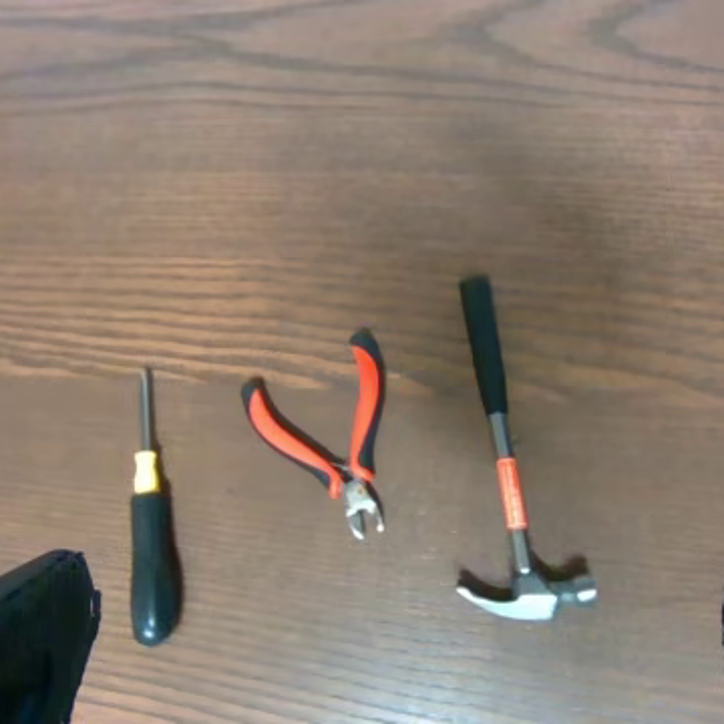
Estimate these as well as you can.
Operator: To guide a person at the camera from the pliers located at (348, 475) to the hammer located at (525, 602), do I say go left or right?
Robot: right
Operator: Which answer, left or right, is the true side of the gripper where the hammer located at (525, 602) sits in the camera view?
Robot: right
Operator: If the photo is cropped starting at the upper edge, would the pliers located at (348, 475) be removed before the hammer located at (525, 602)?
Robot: yes
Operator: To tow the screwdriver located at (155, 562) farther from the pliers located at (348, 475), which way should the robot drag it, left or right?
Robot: left
